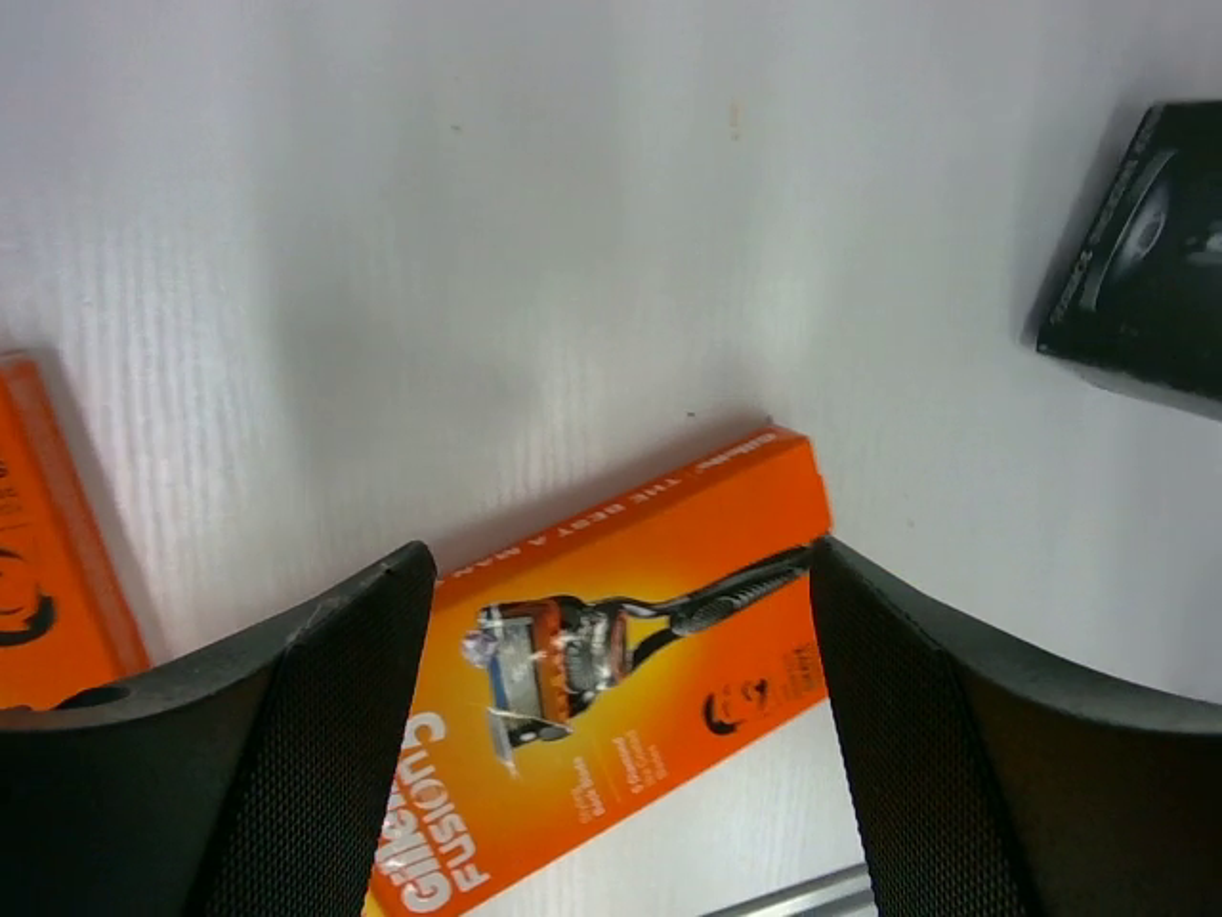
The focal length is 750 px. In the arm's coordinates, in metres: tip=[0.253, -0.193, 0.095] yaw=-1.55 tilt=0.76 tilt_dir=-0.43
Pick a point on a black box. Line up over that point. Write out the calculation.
Black box: pixel (1135, 314)
Spot straight below the gripper: (508, 467)
Error right in the picture ≈ 0.220 m
Error up in the picture ≈ 0.044 m
Picture right, in the arm's axes = (cos(yaw), sin(yaw)) = (cos(-1.55), sin(-1.55)) = (0.021, -1.000)
Picture up, in the arm's axes = (-sin(yaw), cos(yaw)) = (1.000, 0.021)
Move = error right × picture right + error up × picture up = 0.220 × (0.021, -1.000) + 0.044 × (1.000, 0.021) = (0.049, -0.219) m
Target = tip + move = (0.253, -0.193) + (0.049, -0.219) = (0.302, -0.412) m
Length of the move = √(0.049² + (-0.219)²) = 0.224 m
Lined up before the move (within 0.02 m)? 0.224 ≥ 0.02, so no
